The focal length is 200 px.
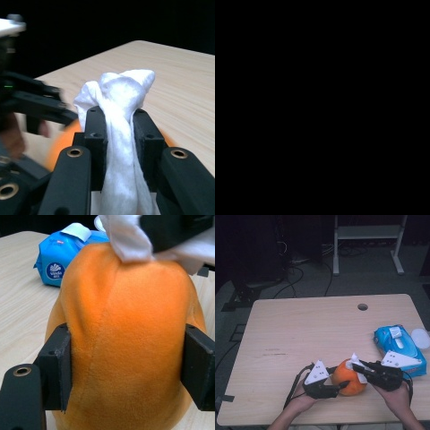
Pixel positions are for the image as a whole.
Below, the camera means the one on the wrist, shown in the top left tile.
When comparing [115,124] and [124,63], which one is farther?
[124,63]

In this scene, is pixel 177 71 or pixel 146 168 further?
pixel 177 71

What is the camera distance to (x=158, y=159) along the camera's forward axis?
0.077 meters

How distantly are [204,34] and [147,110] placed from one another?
1472 mm

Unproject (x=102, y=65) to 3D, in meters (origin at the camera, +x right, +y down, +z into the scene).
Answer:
(-0.015, -0.121, 0.557)

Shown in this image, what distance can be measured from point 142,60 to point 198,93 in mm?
210

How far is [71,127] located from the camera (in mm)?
170

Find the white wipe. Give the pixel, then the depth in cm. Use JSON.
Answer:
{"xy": [121, 111], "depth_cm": 9.5}

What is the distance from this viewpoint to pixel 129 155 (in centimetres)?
8.2

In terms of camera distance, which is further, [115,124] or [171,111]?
[171,111]

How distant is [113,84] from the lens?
0.360 ft

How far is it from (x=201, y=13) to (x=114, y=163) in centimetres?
172.2

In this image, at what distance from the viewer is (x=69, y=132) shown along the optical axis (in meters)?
0.171

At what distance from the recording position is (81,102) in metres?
0.127

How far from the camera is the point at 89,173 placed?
5.9cm

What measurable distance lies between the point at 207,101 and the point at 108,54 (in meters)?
0.358

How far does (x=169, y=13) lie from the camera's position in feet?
4.621

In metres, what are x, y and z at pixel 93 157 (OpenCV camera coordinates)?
(-0.005, 0.019, 0.076)
